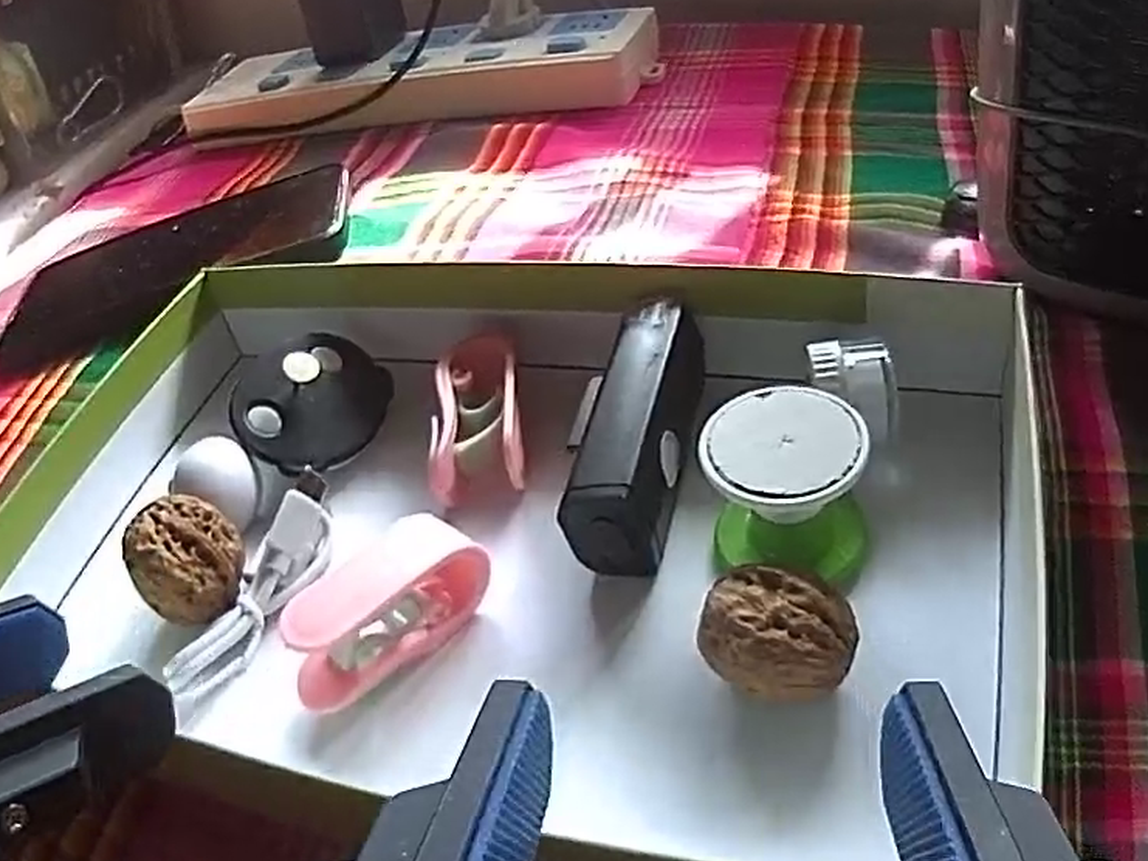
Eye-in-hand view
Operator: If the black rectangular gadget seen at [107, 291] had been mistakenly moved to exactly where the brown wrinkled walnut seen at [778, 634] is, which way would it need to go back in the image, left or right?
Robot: left
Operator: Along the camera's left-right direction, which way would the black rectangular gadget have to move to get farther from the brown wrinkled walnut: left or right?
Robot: left
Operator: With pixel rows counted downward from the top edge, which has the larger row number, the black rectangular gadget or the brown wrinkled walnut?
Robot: the brown wrinkled walnut
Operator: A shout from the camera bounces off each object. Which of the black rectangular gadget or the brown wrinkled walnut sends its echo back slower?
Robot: the black rectangular gadget
